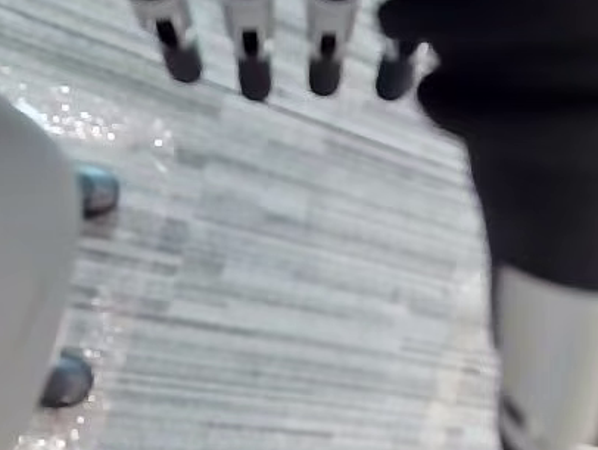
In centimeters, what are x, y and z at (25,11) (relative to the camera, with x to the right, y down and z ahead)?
(-33.4, -26.1, 51.3)

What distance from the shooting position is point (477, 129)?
0.064m

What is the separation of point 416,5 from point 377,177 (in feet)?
2.177

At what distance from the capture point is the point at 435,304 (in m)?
0.777

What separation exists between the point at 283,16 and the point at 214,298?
1.381 ft

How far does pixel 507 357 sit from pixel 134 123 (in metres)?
0.578

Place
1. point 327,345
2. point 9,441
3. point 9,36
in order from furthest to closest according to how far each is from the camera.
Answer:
1. point 327,345
2. point 9,36
3. point 9,441

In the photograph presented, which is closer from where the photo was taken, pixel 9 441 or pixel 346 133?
pixel 9 441

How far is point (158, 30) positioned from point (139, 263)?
1.625ft

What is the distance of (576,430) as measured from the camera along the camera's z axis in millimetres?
79

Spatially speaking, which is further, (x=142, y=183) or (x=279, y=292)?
(x=279, y=292)

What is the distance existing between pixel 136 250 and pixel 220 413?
26.9 cm

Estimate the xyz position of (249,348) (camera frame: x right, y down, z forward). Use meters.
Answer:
(-0.073, 0.180, 0.664)

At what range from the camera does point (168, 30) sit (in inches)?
5.66

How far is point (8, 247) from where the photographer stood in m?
0.169

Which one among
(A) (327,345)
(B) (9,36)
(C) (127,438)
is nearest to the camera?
(B) (9,36)

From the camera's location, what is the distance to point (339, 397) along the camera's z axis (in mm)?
728

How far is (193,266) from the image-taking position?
621 millimetres

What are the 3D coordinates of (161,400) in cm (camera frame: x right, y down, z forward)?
(-19.1, 24.1, 62.4)

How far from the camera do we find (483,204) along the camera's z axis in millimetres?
73

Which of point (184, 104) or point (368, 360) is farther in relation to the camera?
point (368, 360)

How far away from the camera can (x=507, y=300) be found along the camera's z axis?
0.071 meters

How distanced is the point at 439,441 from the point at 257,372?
0.369 m
